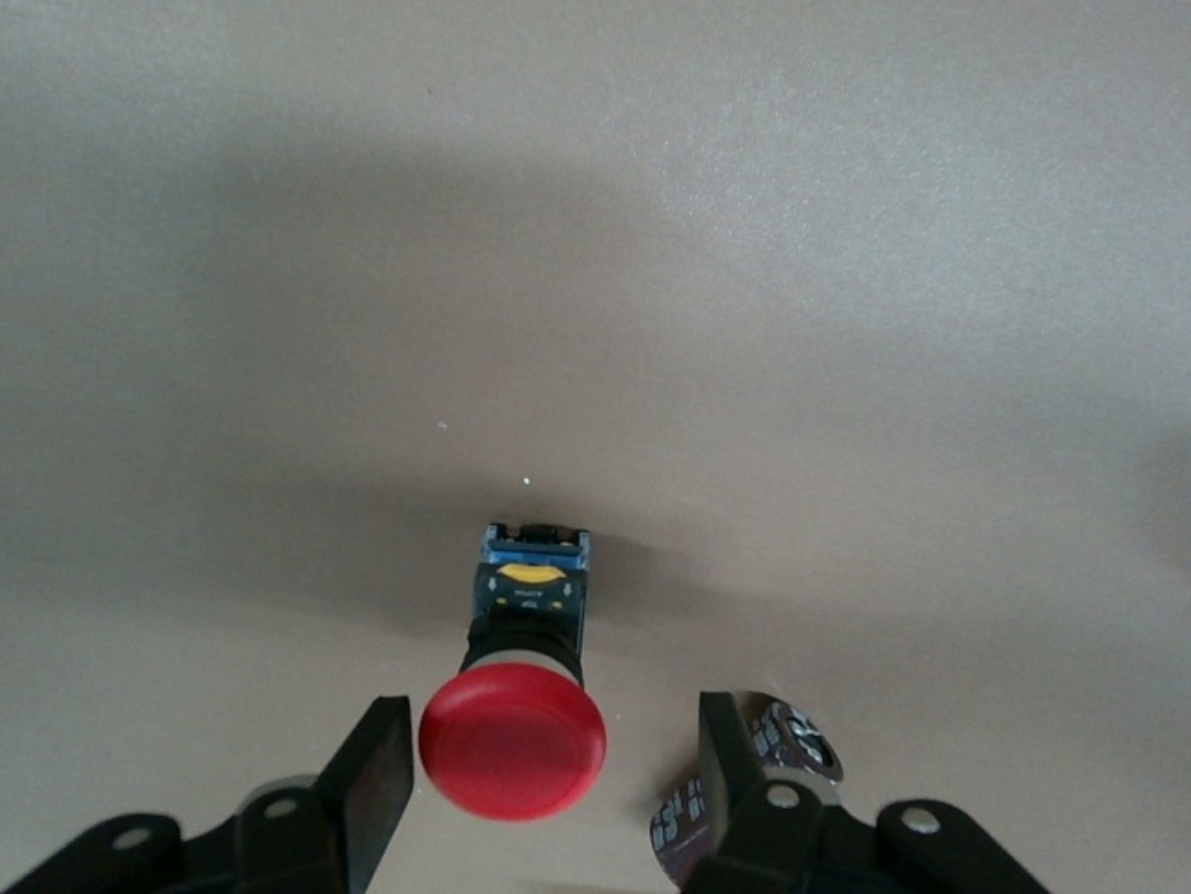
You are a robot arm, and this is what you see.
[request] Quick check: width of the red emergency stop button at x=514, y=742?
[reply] About 3.8 centimetres
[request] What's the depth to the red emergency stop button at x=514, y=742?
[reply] About 14.4 centimetres
